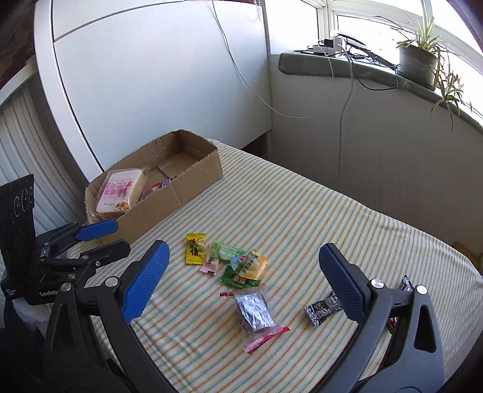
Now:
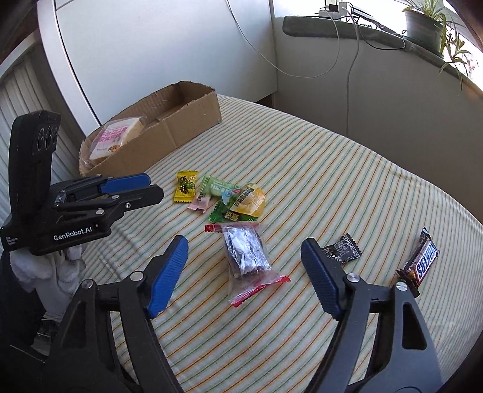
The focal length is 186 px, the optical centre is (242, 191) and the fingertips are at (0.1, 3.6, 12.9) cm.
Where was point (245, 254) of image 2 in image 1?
[255, 316]
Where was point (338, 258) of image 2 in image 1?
[328, 311]
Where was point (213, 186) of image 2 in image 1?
[221, 251]
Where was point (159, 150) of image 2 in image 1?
[166, 209]
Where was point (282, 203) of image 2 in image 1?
[281, 265]
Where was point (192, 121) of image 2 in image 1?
[196, 181]
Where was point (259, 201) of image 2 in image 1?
[263, 266]
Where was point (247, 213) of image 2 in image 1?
[253, 278]
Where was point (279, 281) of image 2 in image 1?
[281, 331]
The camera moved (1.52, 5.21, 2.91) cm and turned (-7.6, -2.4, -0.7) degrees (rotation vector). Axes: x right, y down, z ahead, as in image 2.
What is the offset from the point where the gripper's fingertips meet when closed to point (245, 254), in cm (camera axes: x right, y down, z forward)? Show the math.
In image 1: (255, 316)
Lens distortion: too large to triangulate
Depth by eye ≈ 13.0 cm
Right of the camera ≈ 0.2 cm
Down from the camera ≈ 4.6 cm
From the fingertips = (right, down, depth) - fingertips = (0.2, 4.6, 13.0) - (0.1, 3.6, 12.9) = (0.1, 1.0, 0.1) cm
Is that point where the fingertips would close? yes
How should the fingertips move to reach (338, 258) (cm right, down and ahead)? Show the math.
In image 1: (328, 311)
Lens distortion: too large to triangulate
Depth by eye ≈ 14.0 cm
Right of the camera ≈ 8.5 cm
Down from the camera ≈ 6.0 cm
From the fingertips = (right, down, depth) - fingertips = (8.5, 6.0, 14.0) - (0.1, 3.6, 12.9) = (8.4, 2.4, 1.1) cm
Is that point where the fingertips would close? no
